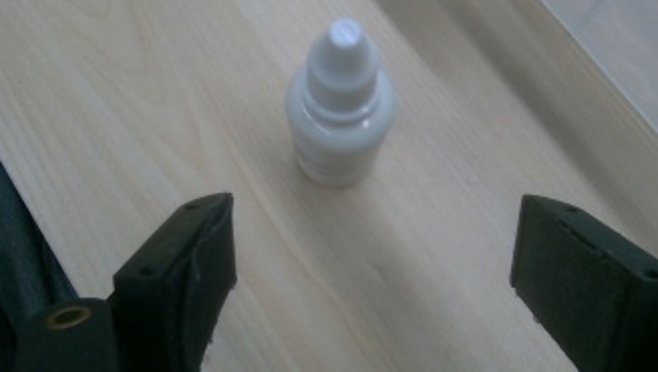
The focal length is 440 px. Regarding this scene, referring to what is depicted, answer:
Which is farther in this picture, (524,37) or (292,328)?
(524,37)

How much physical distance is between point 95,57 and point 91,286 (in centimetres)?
9.0

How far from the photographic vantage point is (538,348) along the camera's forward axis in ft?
0.514

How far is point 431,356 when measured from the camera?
156 mm

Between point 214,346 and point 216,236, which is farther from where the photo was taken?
point 214,346

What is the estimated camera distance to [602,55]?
7.07 inches

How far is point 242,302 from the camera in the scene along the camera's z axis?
0.158 m

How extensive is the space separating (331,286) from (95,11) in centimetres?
14.6

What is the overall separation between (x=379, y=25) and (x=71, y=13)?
12.6 cm

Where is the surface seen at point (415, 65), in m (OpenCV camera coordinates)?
(0.035, -0.049, 0.177)

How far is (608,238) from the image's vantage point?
0.076 m

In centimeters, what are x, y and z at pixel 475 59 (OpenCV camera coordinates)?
(6.0, -5.2, 17.8)

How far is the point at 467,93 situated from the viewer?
0.175m

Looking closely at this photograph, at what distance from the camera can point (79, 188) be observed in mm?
165

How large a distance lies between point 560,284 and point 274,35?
14.1 cm

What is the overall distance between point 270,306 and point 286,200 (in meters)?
0.039

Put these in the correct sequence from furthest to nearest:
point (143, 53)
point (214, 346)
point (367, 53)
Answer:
point (143, 53) → point (214, 346) → point (367, 53)

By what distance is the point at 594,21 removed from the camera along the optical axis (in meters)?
0.183

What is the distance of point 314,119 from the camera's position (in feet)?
0.367

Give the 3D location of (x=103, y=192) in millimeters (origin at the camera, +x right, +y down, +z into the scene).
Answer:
(-85, 2, 165)

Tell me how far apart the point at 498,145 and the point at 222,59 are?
11.5 centimetres

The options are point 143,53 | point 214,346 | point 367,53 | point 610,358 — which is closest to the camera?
point 610,358

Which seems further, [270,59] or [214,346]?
[270,59]
